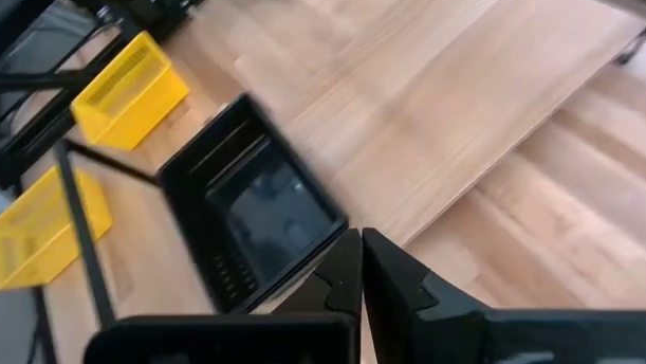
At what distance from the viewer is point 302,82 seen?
434 mm

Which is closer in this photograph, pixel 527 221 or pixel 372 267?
pixel 372 267

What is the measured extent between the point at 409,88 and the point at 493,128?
86 millimetres

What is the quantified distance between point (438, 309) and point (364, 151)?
0.874ft

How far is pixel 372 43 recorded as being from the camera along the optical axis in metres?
0.359

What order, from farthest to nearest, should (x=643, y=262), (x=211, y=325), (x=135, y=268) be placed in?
(x=135, y=268), (x=643, y=262), (x=211, y=325)

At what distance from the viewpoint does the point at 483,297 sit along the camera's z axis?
0.278 meters

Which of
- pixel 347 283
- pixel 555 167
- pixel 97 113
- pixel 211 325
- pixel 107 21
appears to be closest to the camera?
pixel 211 325

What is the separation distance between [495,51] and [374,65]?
4.39 inches

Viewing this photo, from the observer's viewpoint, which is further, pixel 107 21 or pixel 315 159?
pixel 107 21

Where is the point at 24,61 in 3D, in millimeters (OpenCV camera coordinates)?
(-667, -269, 775)

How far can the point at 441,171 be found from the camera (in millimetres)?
284

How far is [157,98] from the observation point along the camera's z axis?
48.3 centimetres

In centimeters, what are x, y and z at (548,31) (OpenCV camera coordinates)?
(19.4, -13.0, 28.9)

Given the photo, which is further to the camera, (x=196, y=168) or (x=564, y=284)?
(x=196, y=168)

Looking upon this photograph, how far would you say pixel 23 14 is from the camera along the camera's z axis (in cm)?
80.2

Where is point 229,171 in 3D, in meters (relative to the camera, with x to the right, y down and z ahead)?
(-0.096, -0.010, 0.356)

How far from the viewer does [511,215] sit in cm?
29.1

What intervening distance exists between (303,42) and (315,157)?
201 mm

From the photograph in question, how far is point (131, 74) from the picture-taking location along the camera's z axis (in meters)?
0.537

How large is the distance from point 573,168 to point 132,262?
1.622ft

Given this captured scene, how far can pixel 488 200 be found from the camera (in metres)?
0.302

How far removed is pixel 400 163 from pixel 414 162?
0.013 meters
